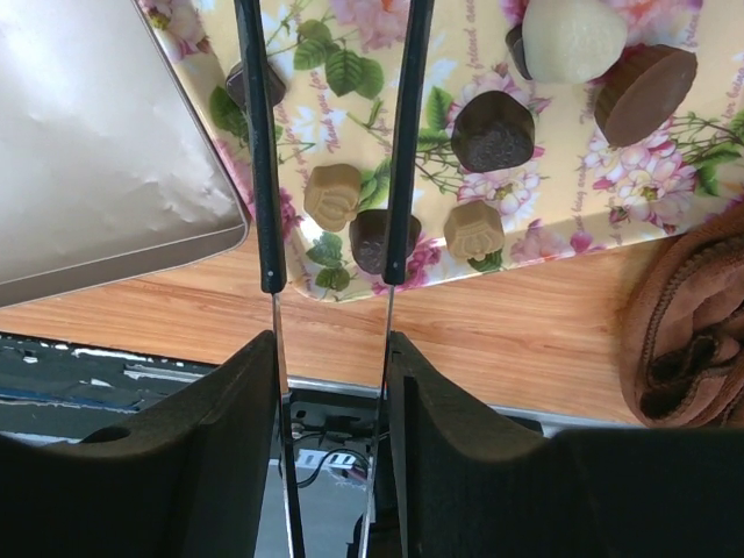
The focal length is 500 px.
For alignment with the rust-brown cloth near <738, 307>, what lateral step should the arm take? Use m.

right 0.225 m

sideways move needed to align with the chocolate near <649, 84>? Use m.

right 0.109 m

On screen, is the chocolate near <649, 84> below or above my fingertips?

above

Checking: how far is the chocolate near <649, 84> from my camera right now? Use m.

0.173 m

